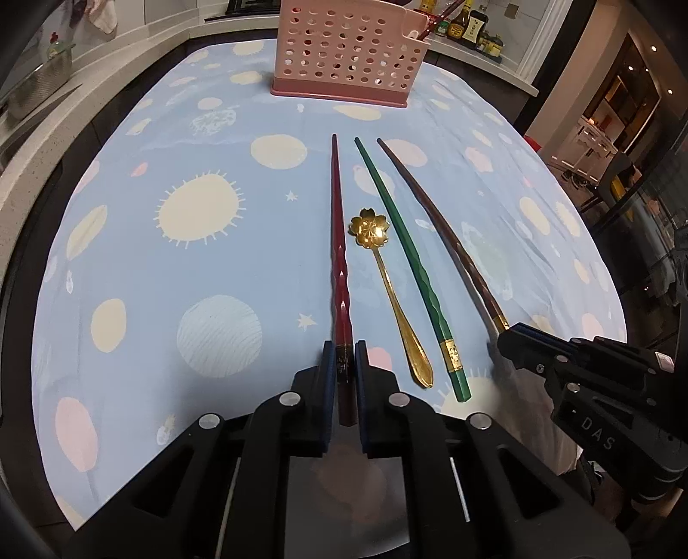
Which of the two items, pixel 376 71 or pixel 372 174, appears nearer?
pixel 372 174

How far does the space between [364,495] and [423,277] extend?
13.6cm

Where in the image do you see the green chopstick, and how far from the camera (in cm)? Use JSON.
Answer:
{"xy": [416, 266], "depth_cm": 17.1}

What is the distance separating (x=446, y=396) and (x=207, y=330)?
0.456 feet

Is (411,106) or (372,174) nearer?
(372,174)

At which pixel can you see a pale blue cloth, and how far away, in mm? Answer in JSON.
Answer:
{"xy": [193, 267], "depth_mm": 143}

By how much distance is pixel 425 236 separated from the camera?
0.19m

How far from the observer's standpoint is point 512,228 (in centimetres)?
21.8

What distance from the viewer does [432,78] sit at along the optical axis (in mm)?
408

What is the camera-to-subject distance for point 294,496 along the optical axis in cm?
9.6

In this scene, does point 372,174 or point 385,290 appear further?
point 372,174

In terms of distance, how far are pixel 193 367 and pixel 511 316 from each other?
0.21 m

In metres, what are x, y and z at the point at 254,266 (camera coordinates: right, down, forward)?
(-0.053, -0.008, 0.151)

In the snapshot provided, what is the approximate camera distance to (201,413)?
0.352ft

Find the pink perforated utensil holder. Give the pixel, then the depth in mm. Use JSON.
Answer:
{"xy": [348, 51], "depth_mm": 220}

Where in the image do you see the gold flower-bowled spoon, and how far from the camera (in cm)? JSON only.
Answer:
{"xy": [387, 280], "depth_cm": 16.4}

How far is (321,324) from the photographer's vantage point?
5.63 inches

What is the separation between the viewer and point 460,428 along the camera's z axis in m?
0.07

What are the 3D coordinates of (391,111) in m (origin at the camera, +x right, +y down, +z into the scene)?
(0.058, -0.208, 0.278)

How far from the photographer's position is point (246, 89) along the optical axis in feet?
0.84

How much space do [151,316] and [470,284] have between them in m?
0.21

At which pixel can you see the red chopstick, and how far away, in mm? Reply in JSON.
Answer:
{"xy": [338, 240], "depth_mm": 166}
